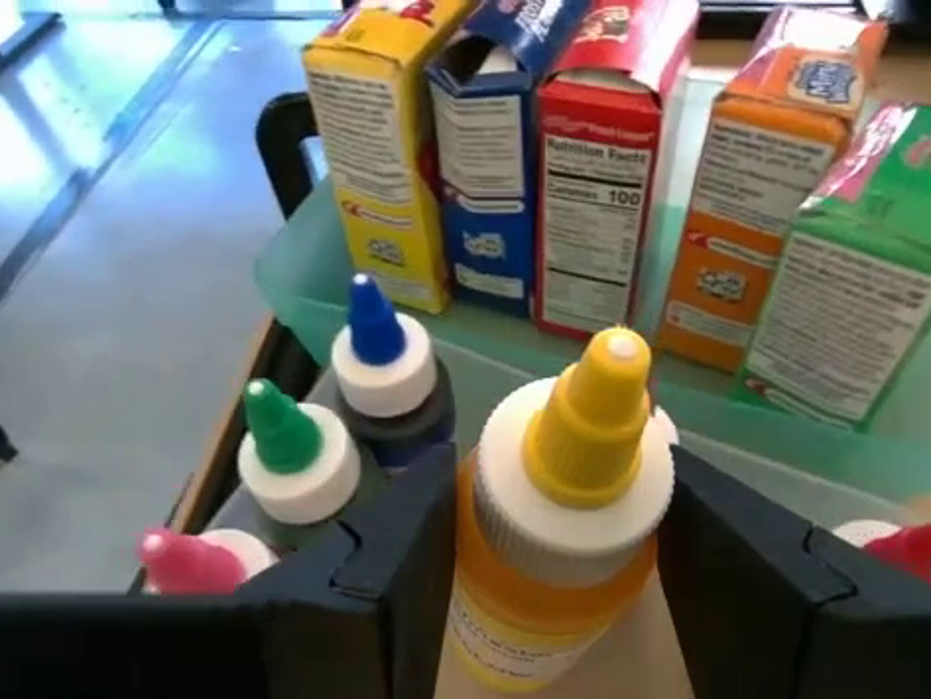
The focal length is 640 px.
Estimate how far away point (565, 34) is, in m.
0.22
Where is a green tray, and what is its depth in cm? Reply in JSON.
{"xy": [890, 463], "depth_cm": 18.9}
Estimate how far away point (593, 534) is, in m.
0.08
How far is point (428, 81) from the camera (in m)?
0.23
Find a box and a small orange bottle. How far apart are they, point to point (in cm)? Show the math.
Box: pixel (607, 89), depth ≈ 20.0 cm
Small orange bottle: pixel (567, 473), depth ≈ 7.8 cm
Offset across the image ≈ 10.3 cm
Depth offset = 20.0 - 7.8 = 12.2 cm
Straight-line distance = √(offset across the image² + depth offset²) = √(10.3² + 12.2²) = 16.0 cm
